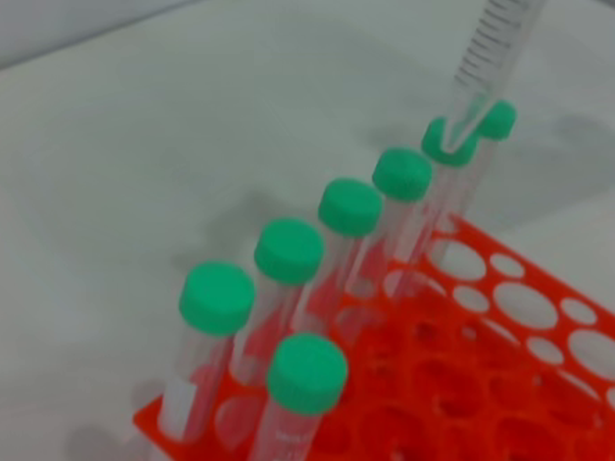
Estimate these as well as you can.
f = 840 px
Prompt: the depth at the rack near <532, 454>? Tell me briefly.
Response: Depth: 317 millimeters.

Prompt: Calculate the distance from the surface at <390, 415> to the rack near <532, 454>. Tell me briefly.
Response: roughly 56 millimeters

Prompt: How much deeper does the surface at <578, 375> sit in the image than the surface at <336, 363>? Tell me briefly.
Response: 123 millimeters more distance.

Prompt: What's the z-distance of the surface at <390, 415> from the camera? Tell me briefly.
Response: It's 303 millimeters away.

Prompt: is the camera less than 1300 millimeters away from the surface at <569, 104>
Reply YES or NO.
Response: YES

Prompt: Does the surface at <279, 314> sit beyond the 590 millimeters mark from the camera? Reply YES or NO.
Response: NO

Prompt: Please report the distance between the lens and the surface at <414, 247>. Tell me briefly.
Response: Maybe 355 millimeters.

